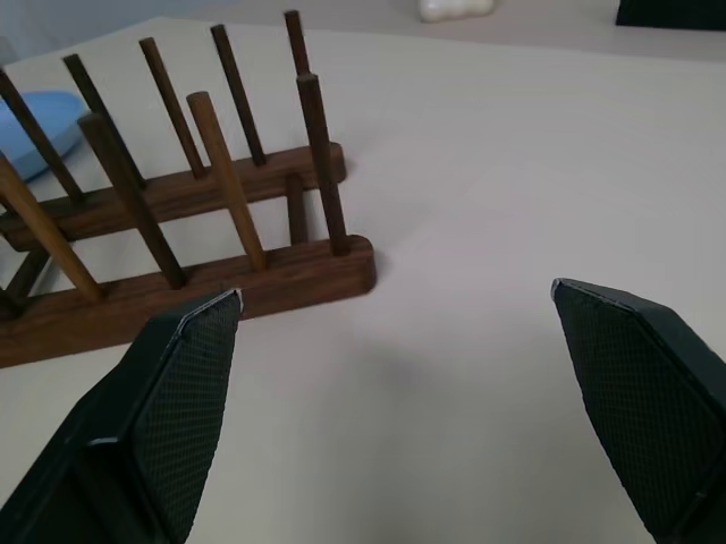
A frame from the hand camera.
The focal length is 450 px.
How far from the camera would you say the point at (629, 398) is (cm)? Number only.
7.4

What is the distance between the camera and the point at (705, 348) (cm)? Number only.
6.6

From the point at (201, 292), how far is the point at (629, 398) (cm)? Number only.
16.9

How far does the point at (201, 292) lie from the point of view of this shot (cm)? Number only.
19.8

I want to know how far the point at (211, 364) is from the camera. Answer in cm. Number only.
8.3

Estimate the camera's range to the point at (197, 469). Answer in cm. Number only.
7.5

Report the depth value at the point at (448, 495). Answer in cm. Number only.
13.5

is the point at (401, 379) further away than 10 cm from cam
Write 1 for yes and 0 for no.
1

